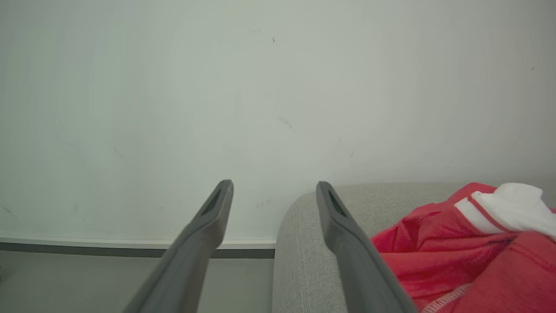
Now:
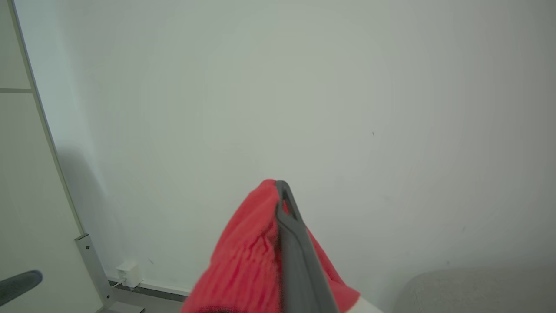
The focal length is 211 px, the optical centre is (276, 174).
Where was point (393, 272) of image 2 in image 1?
[286, 199]
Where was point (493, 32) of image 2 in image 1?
out of view
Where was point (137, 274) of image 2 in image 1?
out of view
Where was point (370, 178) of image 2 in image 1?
[268, 95]
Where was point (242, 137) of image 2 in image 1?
[104, 21]
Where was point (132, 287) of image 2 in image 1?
out of view
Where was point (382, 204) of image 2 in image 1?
[279, 126]
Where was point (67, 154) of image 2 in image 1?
out of view
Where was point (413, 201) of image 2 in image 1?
[309, 124]
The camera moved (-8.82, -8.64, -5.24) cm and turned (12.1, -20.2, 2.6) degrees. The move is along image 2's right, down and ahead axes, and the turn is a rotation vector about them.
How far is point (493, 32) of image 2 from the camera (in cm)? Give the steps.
Match in image 1: out of view, so can't triangulate
Depth ≈ 36.3 cm
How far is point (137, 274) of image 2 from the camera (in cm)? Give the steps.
Match in image 1: out of view, so can't triangulate
Depth ≈ 92.2 cm
